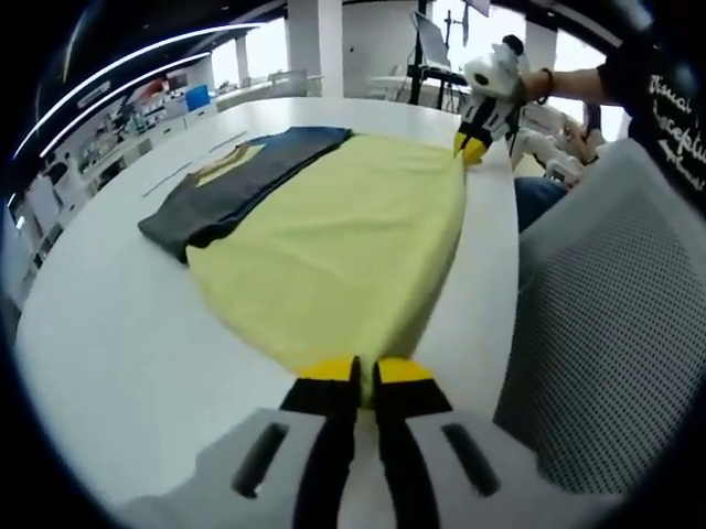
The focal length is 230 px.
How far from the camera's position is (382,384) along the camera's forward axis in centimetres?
8.5

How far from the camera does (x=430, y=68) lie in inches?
22.69

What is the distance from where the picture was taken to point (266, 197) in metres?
0.242

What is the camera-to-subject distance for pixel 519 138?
1324 mm

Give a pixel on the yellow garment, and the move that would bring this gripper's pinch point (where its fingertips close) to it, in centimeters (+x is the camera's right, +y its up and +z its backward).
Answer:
(342, 241), offset (-1.4, 6.5, -6.9)

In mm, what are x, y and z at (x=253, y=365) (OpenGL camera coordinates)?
(-68, -66, -122)

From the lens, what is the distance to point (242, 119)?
0.588 meters

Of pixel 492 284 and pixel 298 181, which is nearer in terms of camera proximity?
pixel 492 284

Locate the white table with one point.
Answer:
(100, 342)

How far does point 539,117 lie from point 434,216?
4944 mm

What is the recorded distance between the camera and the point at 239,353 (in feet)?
0.415

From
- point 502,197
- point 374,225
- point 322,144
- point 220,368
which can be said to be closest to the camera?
point 220,368

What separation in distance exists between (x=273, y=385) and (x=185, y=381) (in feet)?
0.223

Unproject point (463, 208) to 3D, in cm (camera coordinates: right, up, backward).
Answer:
(10.7, 5.4, -22.8)

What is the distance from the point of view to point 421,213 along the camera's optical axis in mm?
219

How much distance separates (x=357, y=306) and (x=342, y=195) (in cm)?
13.4

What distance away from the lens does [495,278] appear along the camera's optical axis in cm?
16.9

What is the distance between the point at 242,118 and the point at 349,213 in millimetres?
698

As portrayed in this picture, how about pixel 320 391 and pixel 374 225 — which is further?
pixel 374 225
